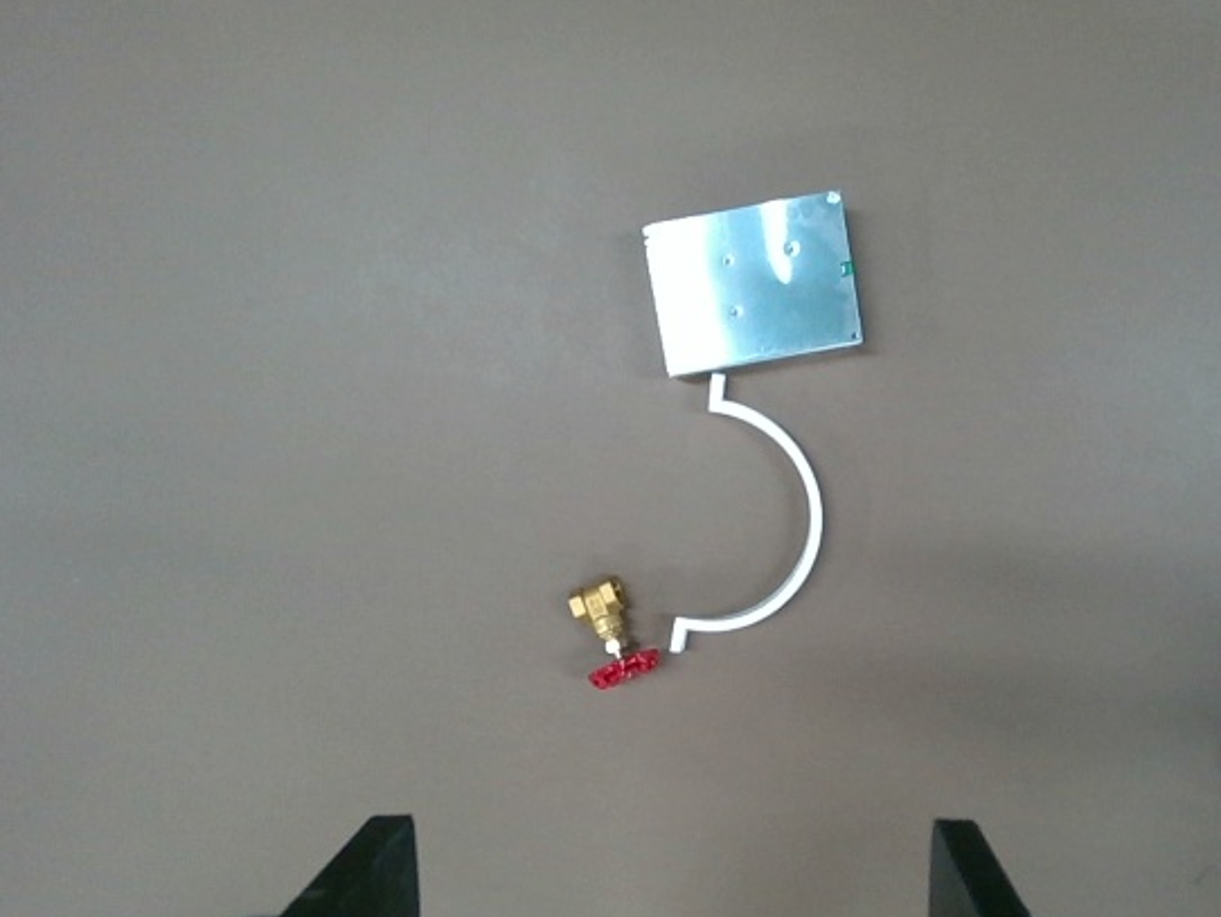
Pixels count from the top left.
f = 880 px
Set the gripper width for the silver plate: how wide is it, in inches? I'd estimate 5.1 inches.
